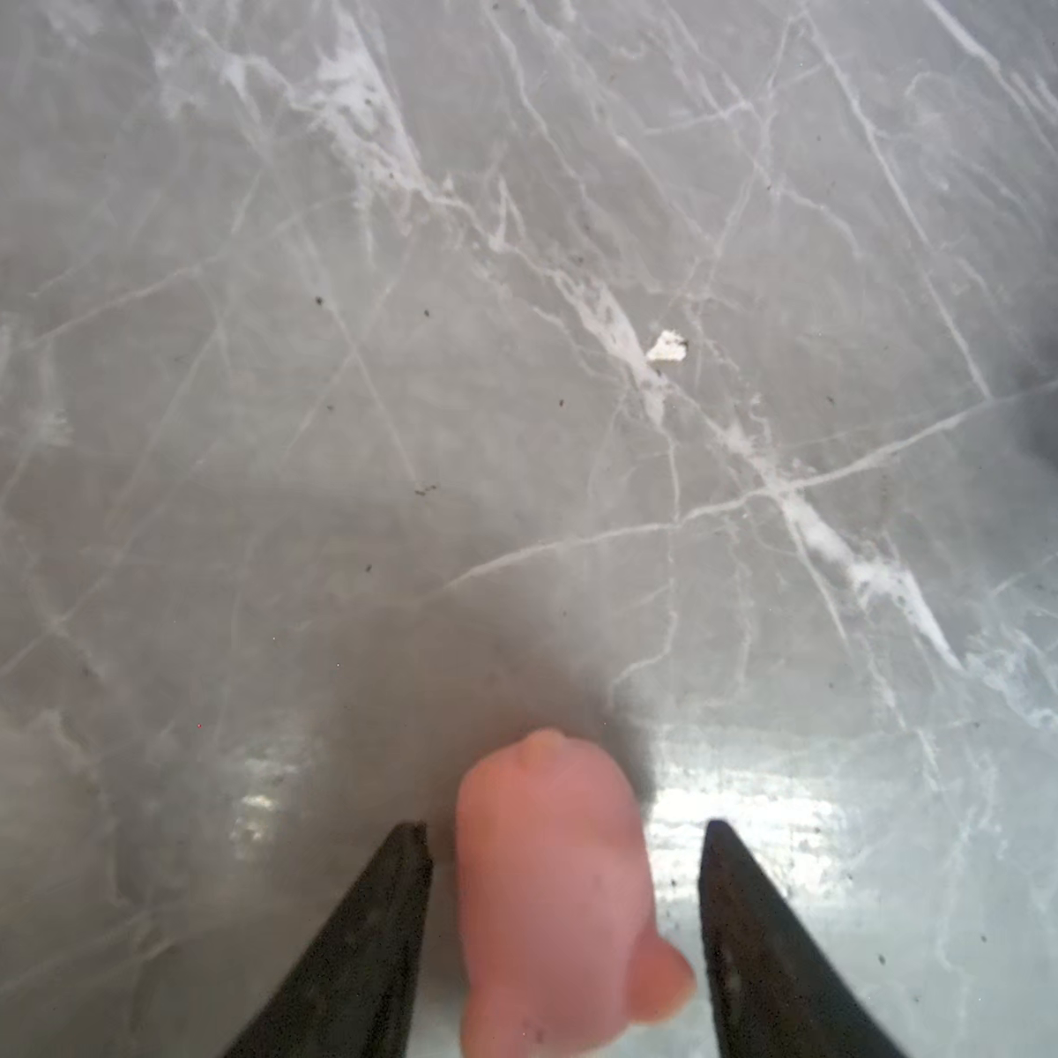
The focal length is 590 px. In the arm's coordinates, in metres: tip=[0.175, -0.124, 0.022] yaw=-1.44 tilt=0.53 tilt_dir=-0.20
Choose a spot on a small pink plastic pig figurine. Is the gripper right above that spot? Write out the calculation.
Small pink plastic pig figurine: at (575, 967)
Where the gripper would land: (557, 860)
Error right in the image ≈ 0.000 m
Error up in the image ≈ -0.009 m
Image right, in the arm's axes = (cos(yaw), sin(yaw)) = (cos(-1.44), sin(-1.44)) = (0.130, -0.991)
Image up, in the arm's axes = (-sin(yaw), cos(yaw)) = (0.991, 0.130)
Move = error right × image right + error up × image up = 0.000 × (0.130, -0.991) + (-0.009) × (0.991, 0.130) = (-0.009, -0.001) m
Goal = tip + move = (0.175, -0.124) + (-0.009, -0.001) = (0.166, -0.125) m
Distance to move = √((-0.009)² + (-0.001)²) = 0.009 m
Lined up (within 0.02 m)? 0.009 < 0.02, so yes
